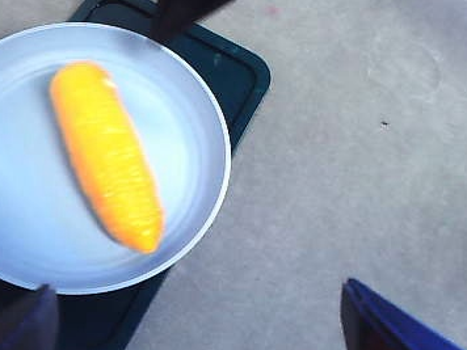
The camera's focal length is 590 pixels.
Q: Bucketing x into two bins where bin 0 is the right half, which does the light-blue plate at (5, 201) fall in, column 1 or column 0?
A: column 1
Q: If this image were displayed mirrored, would the light-blue plate at (5, 201) show up on the right or left half?
A: right
